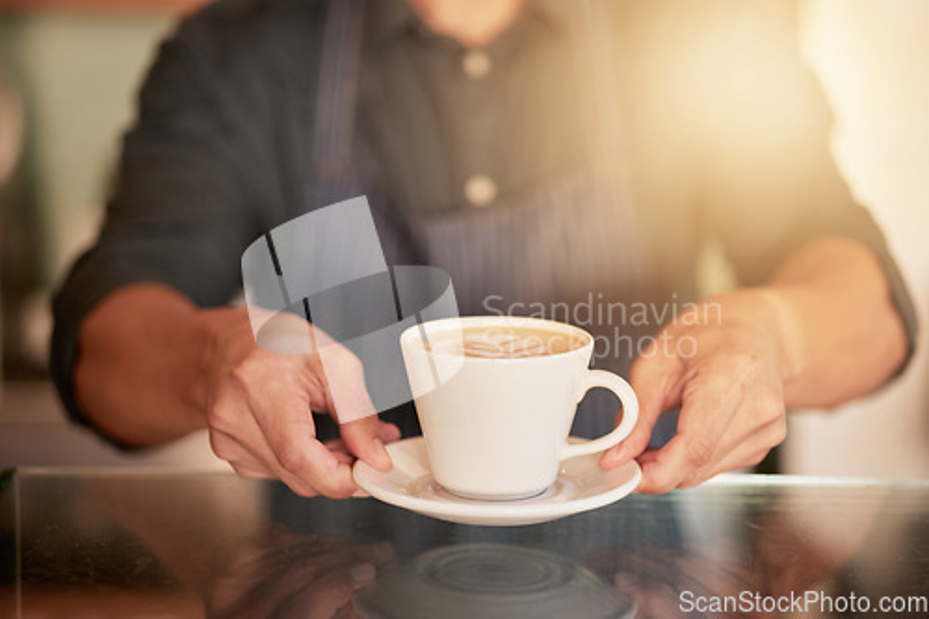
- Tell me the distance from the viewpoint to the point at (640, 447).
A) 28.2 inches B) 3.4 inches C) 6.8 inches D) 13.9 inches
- A
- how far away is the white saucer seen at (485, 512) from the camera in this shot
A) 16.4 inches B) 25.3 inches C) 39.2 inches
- B
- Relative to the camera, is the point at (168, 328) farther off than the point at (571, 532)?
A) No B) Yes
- B
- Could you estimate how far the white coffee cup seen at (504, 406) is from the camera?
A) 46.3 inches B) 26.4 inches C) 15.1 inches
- B
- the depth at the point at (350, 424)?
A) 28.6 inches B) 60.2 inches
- A
